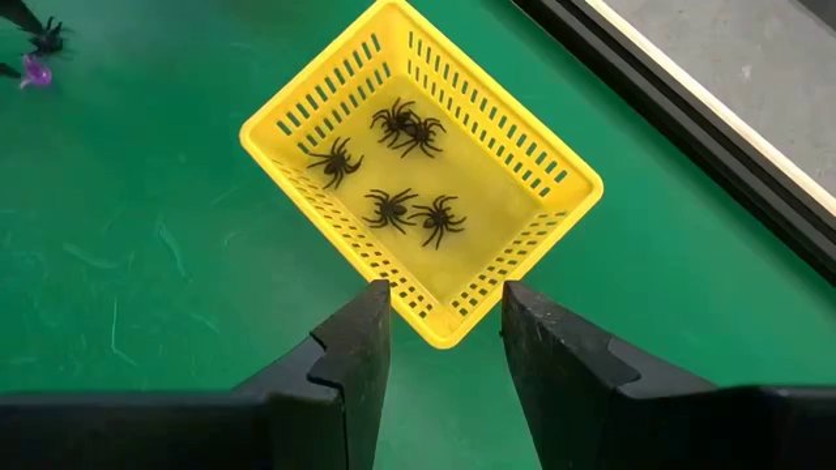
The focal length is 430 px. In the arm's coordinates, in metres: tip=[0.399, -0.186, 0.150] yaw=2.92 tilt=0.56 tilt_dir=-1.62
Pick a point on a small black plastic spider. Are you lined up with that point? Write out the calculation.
Small black plastic spider: pixel (389, 209)
Where the gripper would land: (461, 310)
Gap right in the picture ≈ -0.042 m
Gap up in the picture ≈ 0.061 m
Picture right, in the arm's axes = (cos(yaw), sin(yaw)) = (cos(2.92), sin(2.92)) = (-0.976, 0.220)
Picture up, in the arm's axes = (-sin(yaw), cos(yaw)) = (-0.220, -0.976)
Move = gap right * picture right + gap up * picture up = -0.042 * (-0.976, 0.220) + 0.061 * (-0.220, -0.976) = (0.028, -0.069) m
New position = tip + move = (0.399, -0.186) + (0.028, -0.069) = (0.427, -0.255) m
Length of the move = sqrt(0.028^2 + (-0.069)^2) = 0.074 m
Lined up (within 0.02 m)? 0.074 >= 0.02, so no
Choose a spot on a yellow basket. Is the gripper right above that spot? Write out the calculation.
Yellow basket: pixel (527, 188)
Where the gripper would land: (461, 310)
Gap right in the picture ≈ 0.040 m
Gap up in the picture ≈ 0.072 m
Picture right, in the arm's axes = (cos(yaw), sin(yaw)) = (cos(2.92), sin(2.92)) = (-0.976, 0.220)
Picture up, in the arm's axes = (-sin(yaw), cos(yaw)) = (-0.220, -0.976)
Move = gap right * picture right + gap up * picture up = 0.040 * (-0.976, 0.220) + 0.072 * (-0.220, -0.976) = (-0.055, -0.061) m
New position = tip + move = (0.399, -0.186) + (-0.055, -0.061) = (0.344, -0.247) m
Length of the move = sqrt((-0.055)^2 + (-0.061)^2) = 0.082 m
Lined up (within 0.02 m)? 0.082 >= 0.02, so no
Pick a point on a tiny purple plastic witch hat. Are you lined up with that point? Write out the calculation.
Tiny purple plastic witch hat: pixel (39, 73)
Where the gripper would land: (461, 310)
Gap right in the picture ≈ -0.283 m
Gap up in the picture ≈ 0.159 m
Picture right, in the arm's axes = (cos(yaw), sin(yaw)) = (cos(2.92), sin(2.92)) = (-0.976, 0.220)
Picture up, in the arm's axes = (-sin(yaw), cos(yaw)) = (-0.220, -0.976)
Move = gap right * picture right + gap up * picture up = -0.283 * (-0.976, 0.220) + 0.159 * (-0.220, -0.976) = (0.241, -0.217) m
New position = tip + move = (0.399, -0.186) + (0.241, -0.217) = (0.640, -0.403) m
Length of the move = sqrt(0.241^2 + (-0.217)^2) = 0.324 m
Lined up (within 0.02 m)? 0.324 >= 0.02, so no
